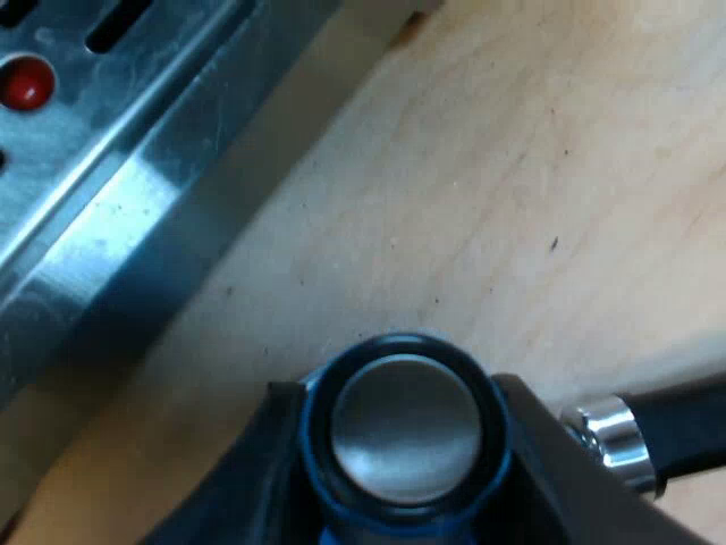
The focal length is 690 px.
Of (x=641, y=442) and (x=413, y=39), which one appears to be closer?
(x=641, y=442)

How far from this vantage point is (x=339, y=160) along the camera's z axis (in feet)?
0.527

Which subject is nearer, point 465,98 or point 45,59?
point 45,59

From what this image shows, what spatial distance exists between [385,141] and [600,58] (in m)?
0.059

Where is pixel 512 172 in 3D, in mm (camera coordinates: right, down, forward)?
(34, -28, 166)

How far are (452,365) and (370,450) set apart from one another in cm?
1.7

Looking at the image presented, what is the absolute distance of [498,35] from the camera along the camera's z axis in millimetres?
170

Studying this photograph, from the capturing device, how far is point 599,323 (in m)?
0.164

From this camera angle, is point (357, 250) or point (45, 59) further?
point (357, 250)

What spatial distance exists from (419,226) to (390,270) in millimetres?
13

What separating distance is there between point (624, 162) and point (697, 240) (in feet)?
0.085

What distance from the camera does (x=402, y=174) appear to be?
0.162m

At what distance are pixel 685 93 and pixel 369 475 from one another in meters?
0.140

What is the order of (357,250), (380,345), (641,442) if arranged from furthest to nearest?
(357,250), (641,442), (380,345)

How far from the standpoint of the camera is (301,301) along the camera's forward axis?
15.5cm

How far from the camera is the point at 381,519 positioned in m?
0.082

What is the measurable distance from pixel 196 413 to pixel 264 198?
0.050m

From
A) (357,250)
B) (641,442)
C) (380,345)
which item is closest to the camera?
(380,345)

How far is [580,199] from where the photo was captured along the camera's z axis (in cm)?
16.7

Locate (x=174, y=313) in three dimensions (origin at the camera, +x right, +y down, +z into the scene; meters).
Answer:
(-0.043, 0.005, 0.150)

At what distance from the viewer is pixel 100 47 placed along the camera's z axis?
110 millimetres

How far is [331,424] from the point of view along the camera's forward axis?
0.293 feet

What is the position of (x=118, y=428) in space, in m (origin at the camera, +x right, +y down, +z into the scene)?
(-0.054, 0.029, 0.147)
